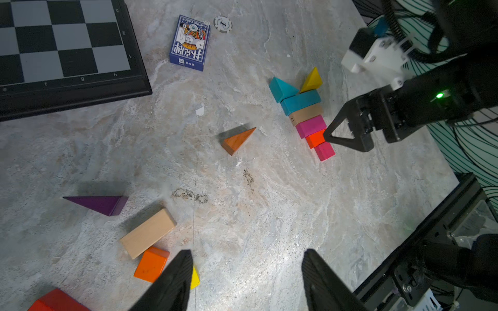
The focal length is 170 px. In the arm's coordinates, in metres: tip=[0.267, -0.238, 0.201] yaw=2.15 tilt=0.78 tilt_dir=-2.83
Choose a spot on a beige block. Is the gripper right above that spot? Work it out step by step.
Beige block: at (147, 233)
Where the gripper would land: (214, 227)
Error right in the picture ~ -0.088 m
Error up in the picture ~ -0.002 m
Picture right, in the arm's axes = (cos(yaw), sin(yaw)) = (cos(2.15), sin(2.15)) = (-0.547, 0.837)
Picture up, in the arm's axes = (-sin(yaw), cos(yaw)) = (-0.837, -0.547)
Move = error right * picture right + error up * picture up = -0.088 * (-0.547, 0.837) + (-0.002) * (-0.837, -0.547) = (0.050, -0.073) m
Goal = tip + move = (0.267, -0.238) + (0.050, -0.073) = (0.317, -0.311) m
Length of the move = sqrt(0.050**2 + (-0.073)**2) = 0.088 m
Lined up (within 0.02 m)? 0.088 >= 0.02, so no
